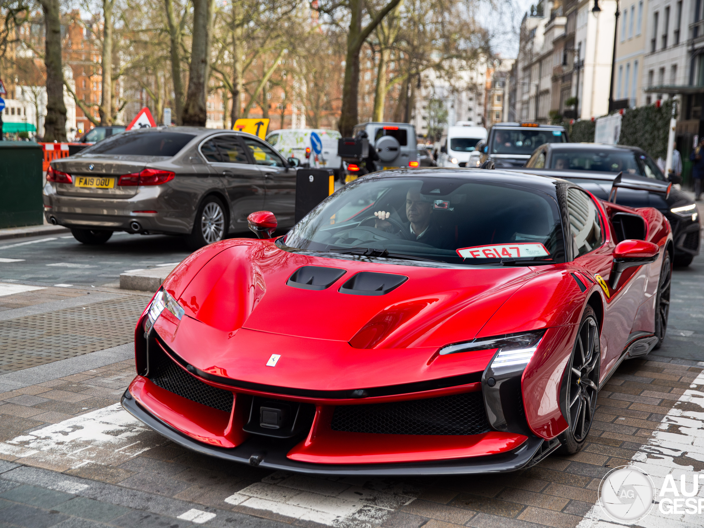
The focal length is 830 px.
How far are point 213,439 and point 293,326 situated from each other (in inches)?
22.1

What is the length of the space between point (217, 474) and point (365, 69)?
1960 inches

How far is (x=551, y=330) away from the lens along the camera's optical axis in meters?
3.43

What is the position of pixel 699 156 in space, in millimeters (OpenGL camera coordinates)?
(11436, 3553, -27359)

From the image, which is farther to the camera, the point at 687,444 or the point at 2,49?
the point at 2,49

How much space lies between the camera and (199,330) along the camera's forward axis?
3.58 m

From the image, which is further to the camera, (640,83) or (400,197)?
(640,83)

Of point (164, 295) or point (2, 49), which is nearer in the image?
point (164, 295)

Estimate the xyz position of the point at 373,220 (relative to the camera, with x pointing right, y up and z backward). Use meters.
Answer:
(0.12, 0.24, -4.61)

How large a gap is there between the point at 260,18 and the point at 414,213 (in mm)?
42400

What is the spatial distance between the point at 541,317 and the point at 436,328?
45 centimetres

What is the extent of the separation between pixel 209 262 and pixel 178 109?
48916 millimetres

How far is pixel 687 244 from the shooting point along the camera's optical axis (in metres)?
10.8

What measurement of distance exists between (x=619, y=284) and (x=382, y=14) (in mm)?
26101

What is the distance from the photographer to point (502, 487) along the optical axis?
11.3 ft

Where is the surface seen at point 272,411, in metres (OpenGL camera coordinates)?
(-0.31, -0.57, -3.19)

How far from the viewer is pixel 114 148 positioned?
36.4 ft

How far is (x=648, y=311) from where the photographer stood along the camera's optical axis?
5.69 m

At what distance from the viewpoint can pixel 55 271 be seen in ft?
30.3

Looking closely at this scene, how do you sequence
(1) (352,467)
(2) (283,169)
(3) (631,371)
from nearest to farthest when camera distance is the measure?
1. (1) (352,467)
2. (3) (631,371)
3. (2) (283,169)

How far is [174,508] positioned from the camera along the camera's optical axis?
121 inches

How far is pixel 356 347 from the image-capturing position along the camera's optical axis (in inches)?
130

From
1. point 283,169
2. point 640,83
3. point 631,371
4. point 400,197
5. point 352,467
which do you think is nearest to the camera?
point 352,467
